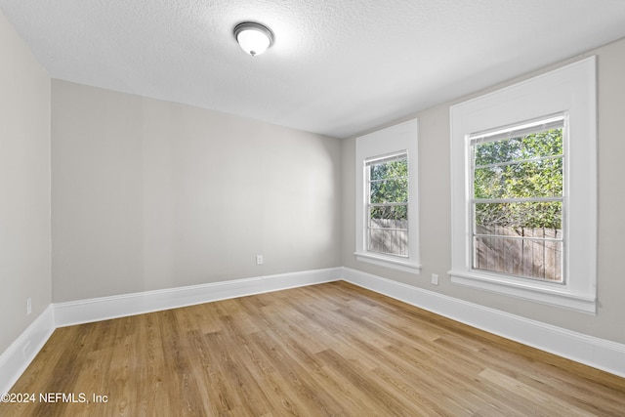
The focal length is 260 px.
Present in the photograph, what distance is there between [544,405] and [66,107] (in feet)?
15.6

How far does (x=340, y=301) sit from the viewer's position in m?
3.56

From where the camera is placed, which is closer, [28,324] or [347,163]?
[28,324]

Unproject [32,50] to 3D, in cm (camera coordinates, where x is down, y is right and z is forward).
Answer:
(-134, -237, 223)

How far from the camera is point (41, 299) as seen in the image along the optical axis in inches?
95.7

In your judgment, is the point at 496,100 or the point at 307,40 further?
the point at 496,100

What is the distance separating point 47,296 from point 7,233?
108 centimetres

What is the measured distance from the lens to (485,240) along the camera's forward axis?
2875 mm

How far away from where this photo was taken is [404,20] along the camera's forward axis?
1.84m

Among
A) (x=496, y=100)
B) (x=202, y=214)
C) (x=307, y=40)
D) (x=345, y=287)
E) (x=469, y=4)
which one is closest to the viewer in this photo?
(x=469, y=4)

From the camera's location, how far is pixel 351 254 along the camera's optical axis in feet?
15.0

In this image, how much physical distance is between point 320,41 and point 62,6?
1756mm

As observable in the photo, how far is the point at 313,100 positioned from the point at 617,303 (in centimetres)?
329

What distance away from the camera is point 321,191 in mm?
4578

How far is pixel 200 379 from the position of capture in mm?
1893

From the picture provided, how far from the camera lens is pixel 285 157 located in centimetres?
417

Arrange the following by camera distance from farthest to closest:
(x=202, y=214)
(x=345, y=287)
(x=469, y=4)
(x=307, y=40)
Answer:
(x=345, y=287), (x=202, y=214), (x=307, y=40), (x=469, y=4)

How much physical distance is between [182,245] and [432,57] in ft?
11.1

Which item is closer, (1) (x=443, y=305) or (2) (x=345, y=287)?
(1) (x=443, y=305)

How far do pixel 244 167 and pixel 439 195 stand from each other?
2639 mm

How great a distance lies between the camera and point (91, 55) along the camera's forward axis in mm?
2295

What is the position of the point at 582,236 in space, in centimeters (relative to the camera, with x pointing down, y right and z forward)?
(23, 222, 216)

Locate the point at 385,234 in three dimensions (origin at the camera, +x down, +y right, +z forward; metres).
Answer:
(0.41, 1.13, 4.07)
